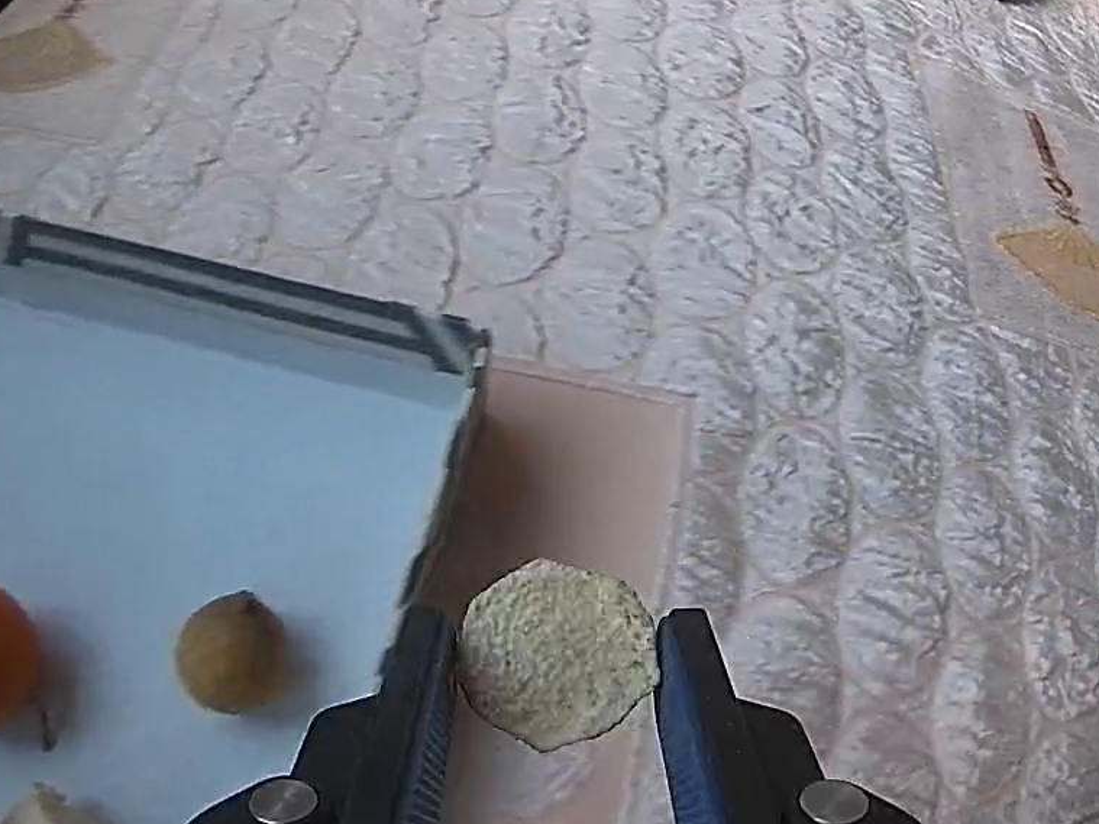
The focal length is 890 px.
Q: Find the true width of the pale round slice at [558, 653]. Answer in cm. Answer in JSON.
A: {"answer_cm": 2.7}
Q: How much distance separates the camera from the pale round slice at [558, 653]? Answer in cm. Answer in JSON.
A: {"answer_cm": 11.7}
